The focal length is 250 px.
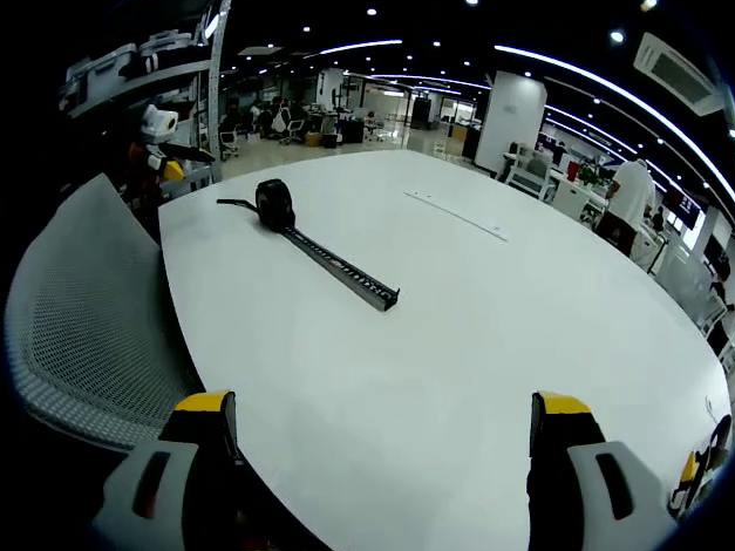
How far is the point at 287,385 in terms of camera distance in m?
0.220

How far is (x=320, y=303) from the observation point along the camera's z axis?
0.312m

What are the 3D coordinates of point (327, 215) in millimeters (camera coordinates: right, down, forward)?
(-83, -125, 502)

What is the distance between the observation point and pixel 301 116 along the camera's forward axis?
4484mm

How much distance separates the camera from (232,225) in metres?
0.445

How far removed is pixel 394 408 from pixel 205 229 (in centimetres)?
47.6

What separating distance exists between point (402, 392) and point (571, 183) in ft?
11.094

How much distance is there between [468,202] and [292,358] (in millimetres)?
653

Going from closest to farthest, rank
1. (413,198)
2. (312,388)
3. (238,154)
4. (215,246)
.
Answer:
(312,388) < (215,246) < (413,198) < (238,154)

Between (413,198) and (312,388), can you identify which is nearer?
(312,388)

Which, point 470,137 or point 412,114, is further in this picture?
point 412,114

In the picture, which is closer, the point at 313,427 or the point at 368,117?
the point at 313,427

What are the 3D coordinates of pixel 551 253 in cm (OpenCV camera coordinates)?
(46.7, -5.8, 50.7)

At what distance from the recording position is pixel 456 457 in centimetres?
17.3

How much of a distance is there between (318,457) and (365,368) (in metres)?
0.105

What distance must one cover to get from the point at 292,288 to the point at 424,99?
6939mm

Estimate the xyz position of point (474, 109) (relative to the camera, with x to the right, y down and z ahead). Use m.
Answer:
(2.630, -4.191, 4.811)

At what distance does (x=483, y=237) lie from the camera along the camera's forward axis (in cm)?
50.8

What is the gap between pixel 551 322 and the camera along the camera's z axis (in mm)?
318

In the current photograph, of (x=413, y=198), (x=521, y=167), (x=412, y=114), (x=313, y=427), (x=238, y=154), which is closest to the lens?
(x=313, y=427)

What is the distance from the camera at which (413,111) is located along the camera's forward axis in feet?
17.874

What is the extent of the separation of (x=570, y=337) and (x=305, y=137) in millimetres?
5394

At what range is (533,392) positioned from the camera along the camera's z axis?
22.6cm
